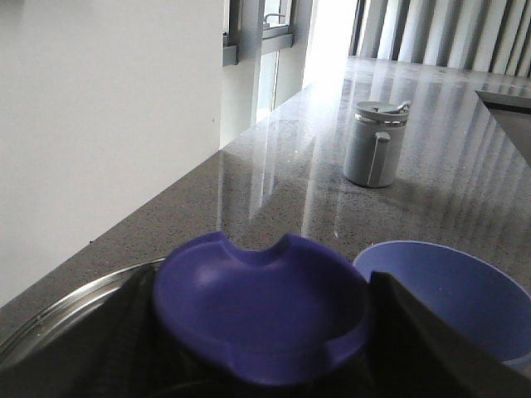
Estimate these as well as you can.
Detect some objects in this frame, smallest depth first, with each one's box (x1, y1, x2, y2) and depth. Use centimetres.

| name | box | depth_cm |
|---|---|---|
| blue bowl | [153, 232, 372, 386] | 10.3 |
| metal pan | [0, 259, 164, 369] | 16.6 |
| blue bowl | [353, 241, 531, 370] | 36.1 |
| silver metal mug | [343, 101, 410, 187] | 62.1 |

